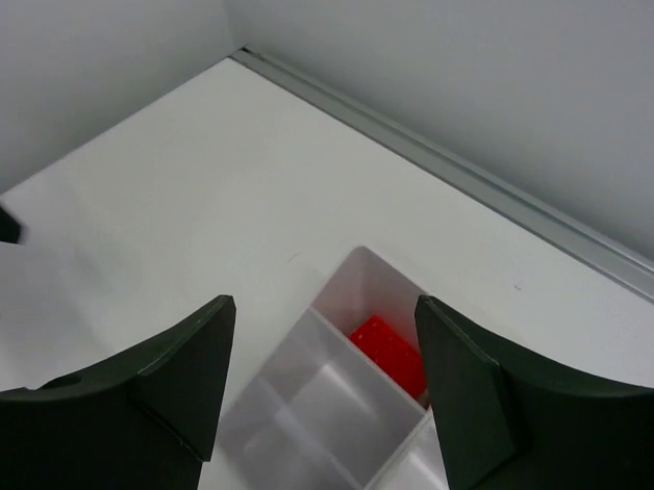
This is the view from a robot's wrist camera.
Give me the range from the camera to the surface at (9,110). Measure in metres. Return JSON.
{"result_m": 0.541}
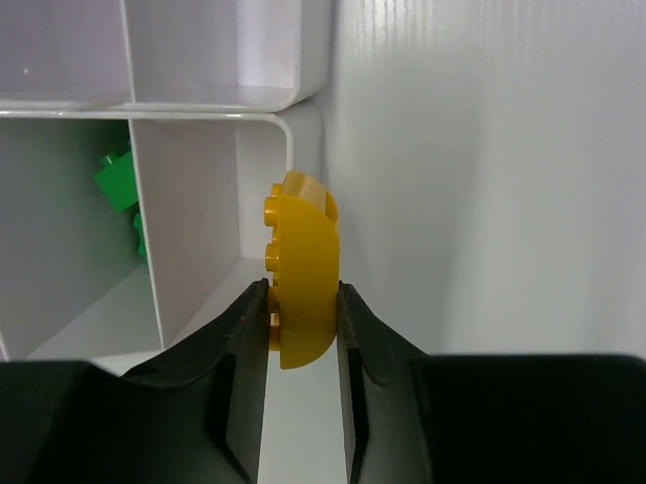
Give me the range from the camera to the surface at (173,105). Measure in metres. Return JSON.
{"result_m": 0.136}
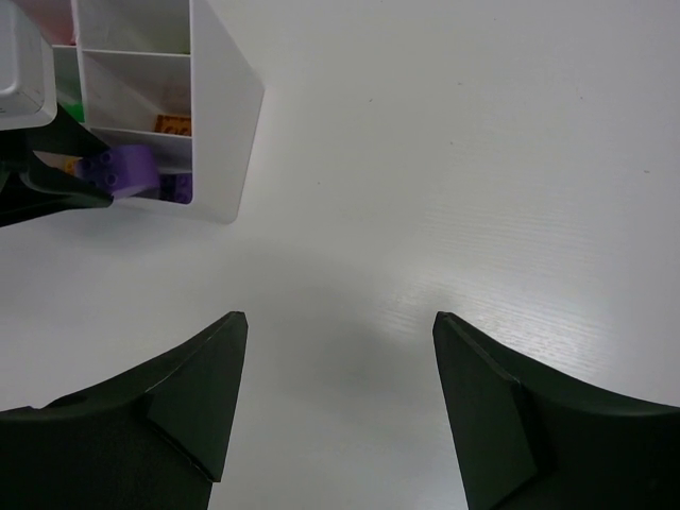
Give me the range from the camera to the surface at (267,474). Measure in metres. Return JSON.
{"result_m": 0.350}
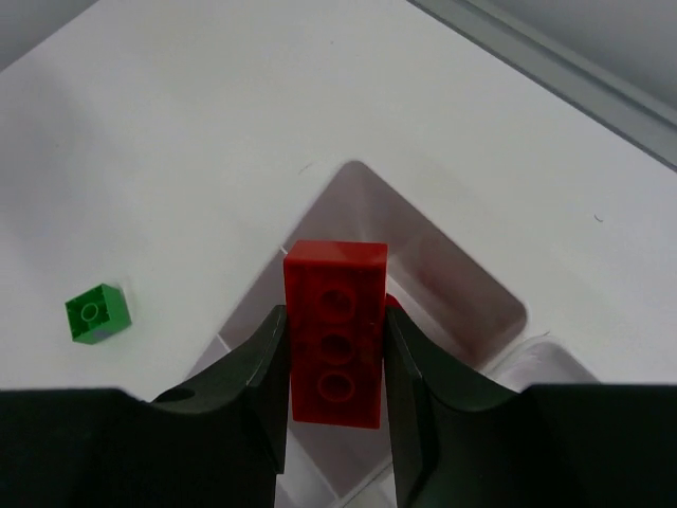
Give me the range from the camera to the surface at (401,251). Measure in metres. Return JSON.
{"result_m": 0.245}
